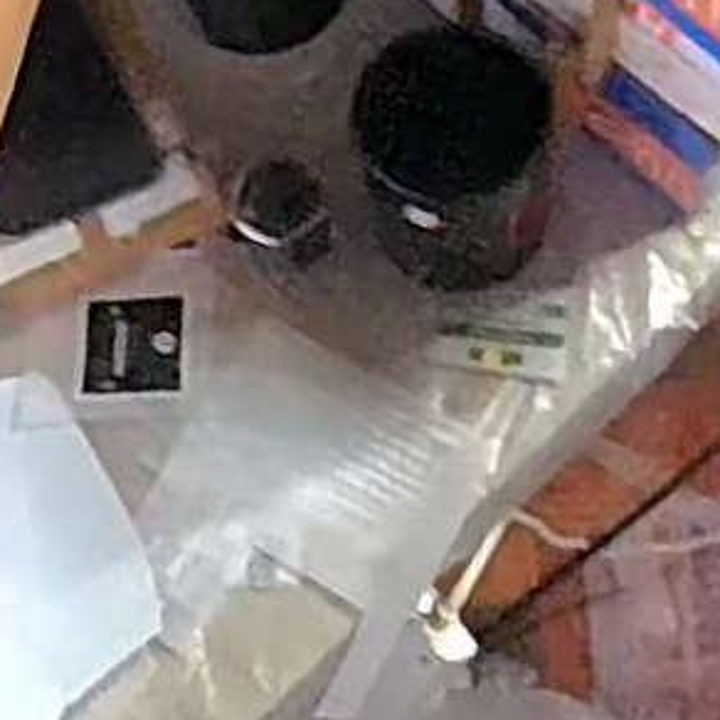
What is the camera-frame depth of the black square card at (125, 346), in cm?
64.6
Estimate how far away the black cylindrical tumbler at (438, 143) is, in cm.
61.9
